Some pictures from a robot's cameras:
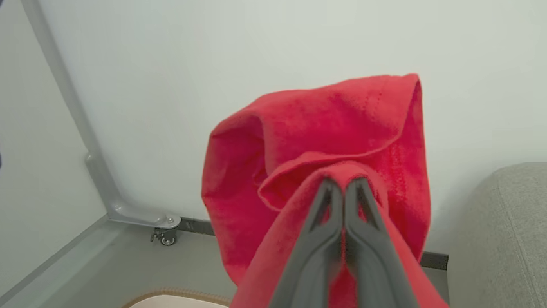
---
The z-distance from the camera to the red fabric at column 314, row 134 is 0.126 meters.
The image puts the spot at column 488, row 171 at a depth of 0.504 meters.
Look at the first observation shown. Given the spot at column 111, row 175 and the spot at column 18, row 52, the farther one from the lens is the spot at column 111, row 175.
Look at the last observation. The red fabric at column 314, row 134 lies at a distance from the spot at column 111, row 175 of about 0.881 meters.
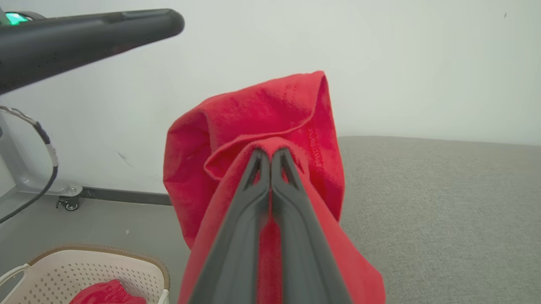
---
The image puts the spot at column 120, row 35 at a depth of 0.090 meters.
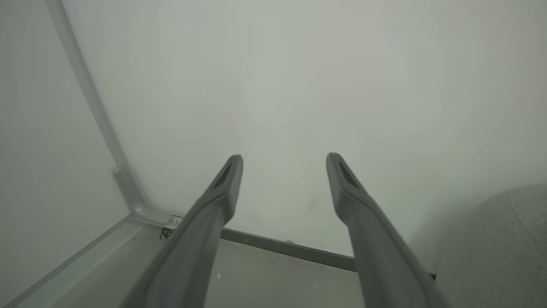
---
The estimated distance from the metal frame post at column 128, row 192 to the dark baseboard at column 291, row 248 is 0.542 meters.
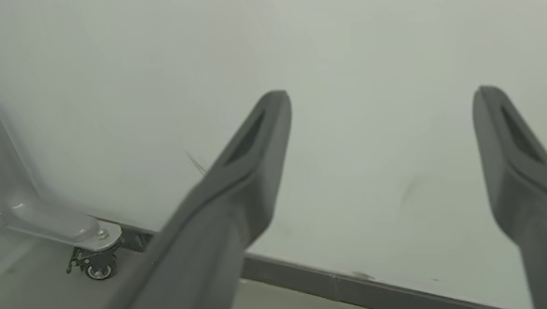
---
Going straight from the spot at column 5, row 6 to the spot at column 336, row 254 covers 0.495 meters.
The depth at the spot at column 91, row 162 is 0.693 meters.
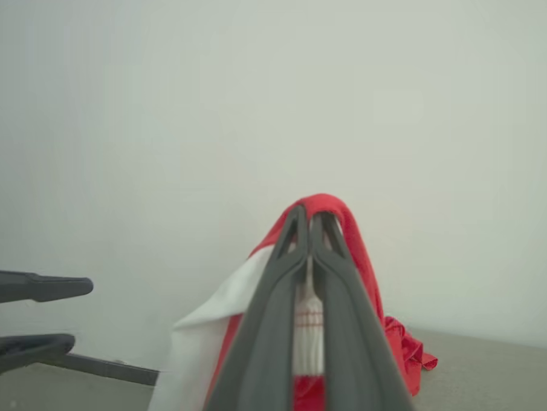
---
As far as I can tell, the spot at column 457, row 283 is 0.596 meters from the camera.
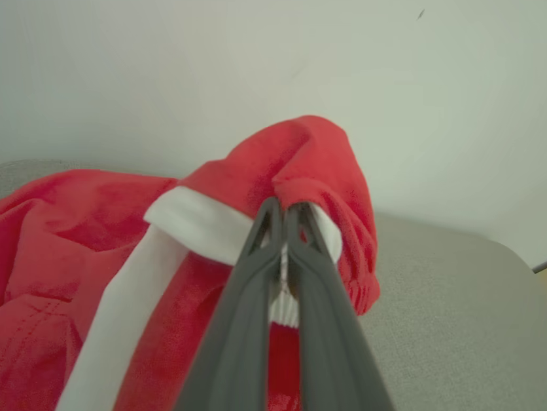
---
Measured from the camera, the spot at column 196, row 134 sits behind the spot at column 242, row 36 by 0.082 meters.
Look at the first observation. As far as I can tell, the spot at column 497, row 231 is 0.340 meters from the camera.
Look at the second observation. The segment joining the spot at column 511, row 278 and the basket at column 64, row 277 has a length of 0.730 meters.
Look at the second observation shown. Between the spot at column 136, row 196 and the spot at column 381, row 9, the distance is 0.811 meters.
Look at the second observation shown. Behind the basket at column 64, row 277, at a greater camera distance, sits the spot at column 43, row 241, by 0.149 meters.
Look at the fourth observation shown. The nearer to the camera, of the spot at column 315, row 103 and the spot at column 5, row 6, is the spot at column 315, row 103.
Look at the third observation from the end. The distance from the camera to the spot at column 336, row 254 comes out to 0.569 meters.
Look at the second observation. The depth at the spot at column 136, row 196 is 0.778 meters.
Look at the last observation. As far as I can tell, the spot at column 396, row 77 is 0.352 meters from the camera.
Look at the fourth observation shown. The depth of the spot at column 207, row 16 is 0.456 meters.
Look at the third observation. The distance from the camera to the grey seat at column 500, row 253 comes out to 0.212 meters.
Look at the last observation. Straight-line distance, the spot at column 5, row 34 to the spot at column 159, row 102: 0.129 meters.
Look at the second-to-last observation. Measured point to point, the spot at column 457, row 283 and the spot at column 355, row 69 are 0.473 meters apart.
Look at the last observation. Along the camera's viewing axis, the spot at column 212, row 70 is 0.291 meters out.
